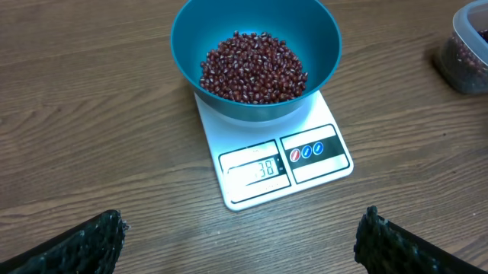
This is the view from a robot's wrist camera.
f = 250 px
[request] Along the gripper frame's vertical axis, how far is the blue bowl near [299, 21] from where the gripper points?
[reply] 6.7 cm up
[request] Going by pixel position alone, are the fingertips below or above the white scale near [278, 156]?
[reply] below
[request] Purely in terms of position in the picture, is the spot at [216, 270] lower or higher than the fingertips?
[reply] lower
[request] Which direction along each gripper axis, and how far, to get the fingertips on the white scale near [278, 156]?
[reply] 3.8 cm right, then 7.0 cm down, then 17.1 cm forward
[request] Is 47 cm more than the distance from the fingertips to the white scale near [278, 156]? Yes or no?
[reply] yes
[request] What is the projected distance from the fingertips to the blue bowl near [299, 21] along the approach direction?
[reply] 25.2 cm
